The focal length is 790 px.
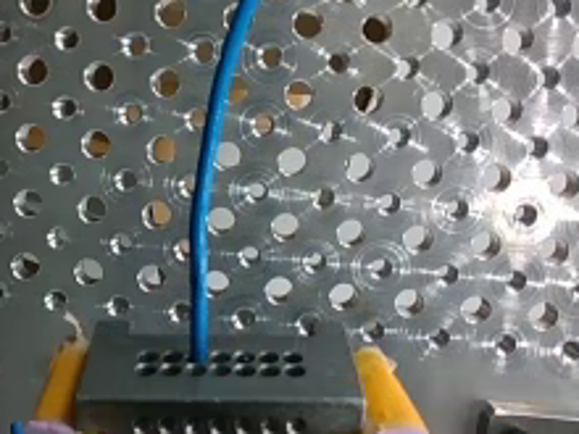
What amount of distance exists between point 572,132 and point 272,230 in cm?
9.1

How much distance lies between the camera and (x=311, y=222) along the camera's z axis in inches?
9.53

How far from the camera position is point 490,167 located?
242 millimetres

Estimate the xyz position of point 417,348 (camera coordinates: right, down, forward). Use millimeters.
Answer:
(39, 41, 249)

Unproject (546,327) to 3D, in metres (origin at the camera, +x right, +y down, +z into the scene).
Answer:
(0.078, 0.034, 0.249)

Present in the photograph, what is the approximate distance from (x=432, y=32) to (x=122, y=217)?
0.11m

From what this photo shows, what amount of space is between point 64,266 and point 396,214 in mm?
103

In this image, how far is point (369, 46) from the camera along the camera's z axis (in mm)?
236

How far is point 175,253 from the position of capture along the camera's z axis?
242 millimetres

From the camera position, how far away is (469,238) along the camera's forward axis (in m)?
0.24

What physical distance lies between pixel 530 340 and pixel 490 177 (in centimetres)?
5.2

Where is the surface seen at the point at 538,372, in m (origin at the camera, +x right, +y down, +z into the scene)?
(0.076, 0.048, 0.251)

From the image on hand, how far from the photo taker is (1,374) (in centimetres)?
24.4

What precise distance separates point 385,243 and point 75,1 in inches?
4.61

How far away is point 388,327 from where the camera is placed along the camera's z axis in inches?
9.73

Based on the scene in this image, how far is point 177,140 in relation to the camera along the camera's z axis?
23.7 cm

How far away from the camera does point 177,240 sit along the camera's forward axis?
241 mm
